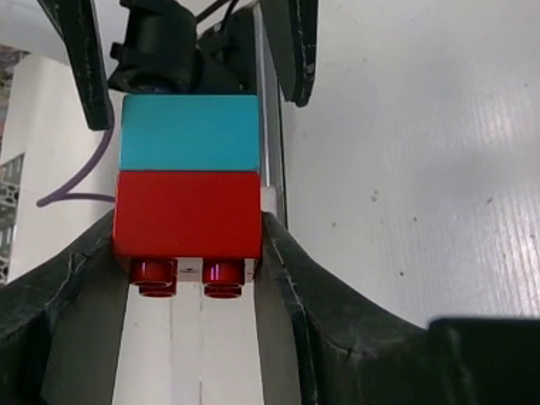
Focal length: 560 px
- Please report the distance between the lens and the point at column 370, row 125.
(a) 0.179 m
(b) 0.448 m
(c) 0.283 m
- (b)
- Tell me: the point at column 529, row 60 or the point at column 185, row 374, which is nearer the camera?
(a) the point at column 529, row 60
(b) the point at column 185, row 374
- (a)
- How much further from the lens than the point at column 149, row 212 is the point at column 33, row 80?
(a) 0.815 m
(b) 0.405 m
- (a)
- What's the camera's distance to the point at column 397, row 297?
(a) 0.189 m
(b) 0.276 m
(c) 0.586 m
(d) 0.402 m
- (d)
- What's the distance to the point at column 63, row 337 from the camera position?
(a) 0.080 m
(b) 0.128 m
- (a)
